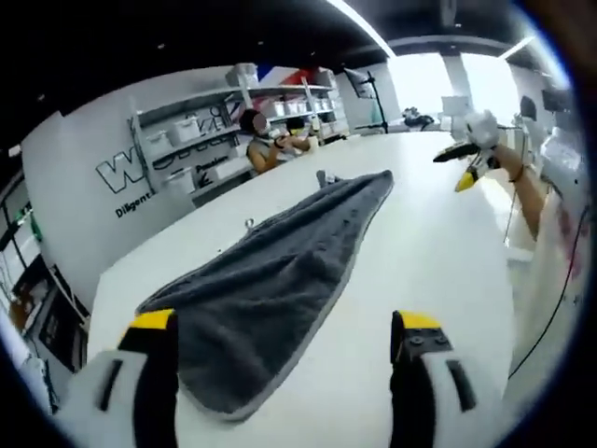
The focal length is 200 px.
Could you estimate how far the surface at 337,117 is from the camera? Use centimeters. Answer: 457.0 cm
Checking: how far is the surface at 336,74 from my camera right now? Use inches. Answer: 177.9 in
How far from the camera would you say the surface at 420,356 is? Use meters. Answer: 0.054 m
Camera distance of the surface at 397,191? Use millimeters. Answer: 493 mm
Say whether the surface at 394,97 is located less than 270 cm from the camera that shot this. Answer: No
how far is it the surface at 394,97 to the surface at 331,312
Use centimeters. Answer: 640.4 cm
